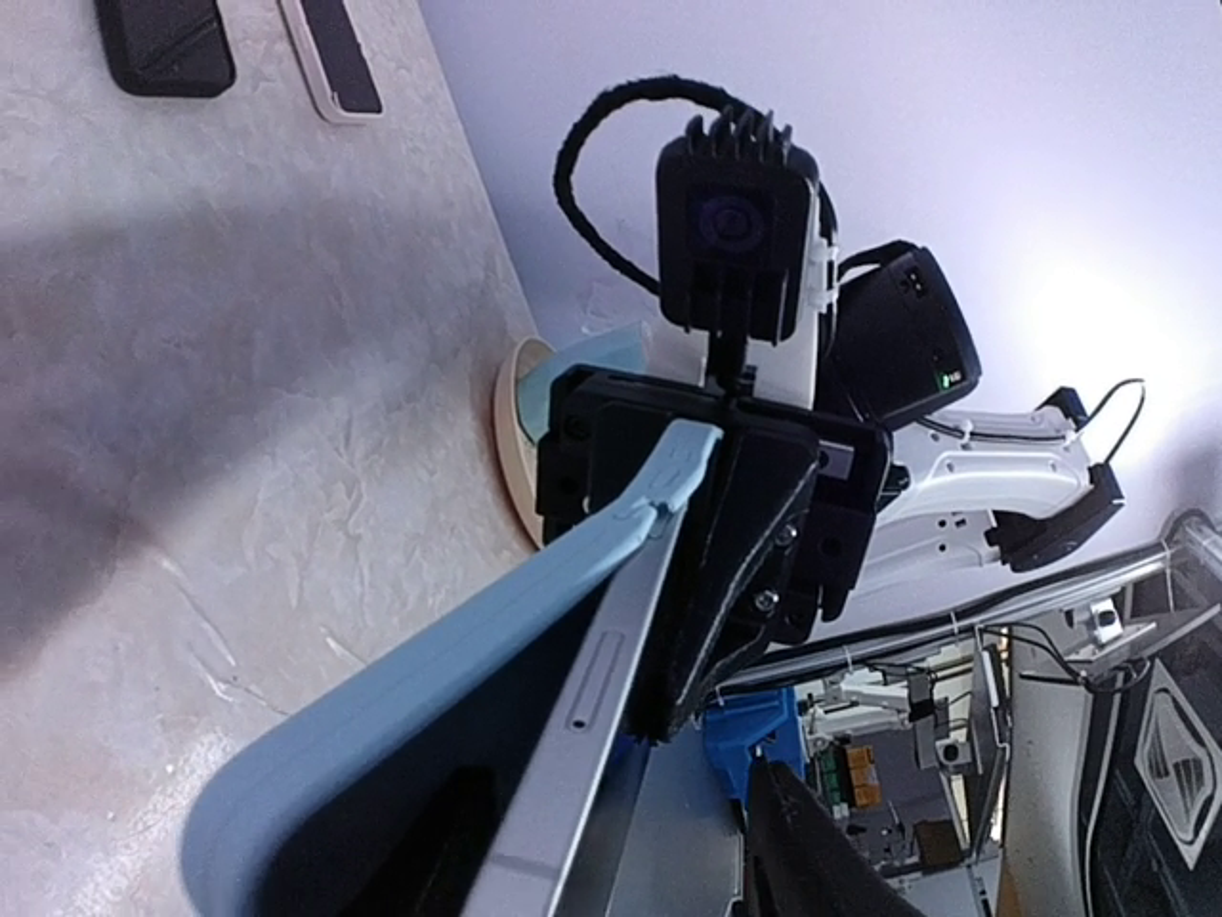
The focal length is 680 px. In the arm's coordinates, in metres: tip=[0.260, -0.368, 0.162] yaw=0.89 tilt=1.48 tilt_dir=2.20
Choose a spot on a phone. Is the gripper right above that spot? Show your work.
Phone: pixel (346, 96)
Where the gripper would land: (94, 801)
Error right in the picture ≈ -0.089 m (measured in the arm's xy plane; from this camera angle, the point appears right of the landing spot)
Error up in the picture ≈ 0.372 m
Picture right, in the arm's axes = (cos(yaw), sin(yaw)) = (cos(0.89), sin(0.89)) = (0.629, 0.777)
Picture up, in the arm's axes = (-sin(yaw), cos(yaw)) = (-0.777, 0.629)
Move = error right · picture right + error up · picture up = -0.089 · (0.629, 0.777) + 0.372 · (-0.777, 0.629) = (-0.345, 0.165) m
Goal = tip + move = (0.260, -0.368) + (-0.345, 0.165) = (-0.085, -0.203) m
Distance to move = √((-0.345)² + 0.165²) = 0.382 m
Lined up (within 0.02 m)? 0.382 ≥ 0.02, so no
